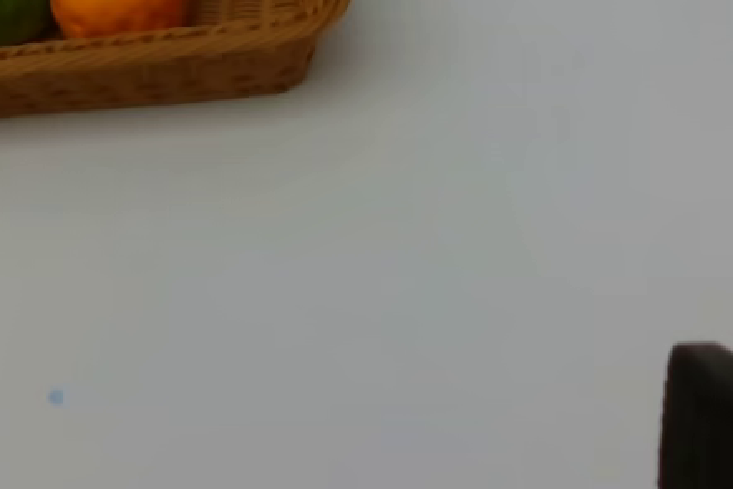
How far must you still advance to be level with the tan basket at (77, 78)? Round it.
The tan basket at (77, 78): 39 cm.
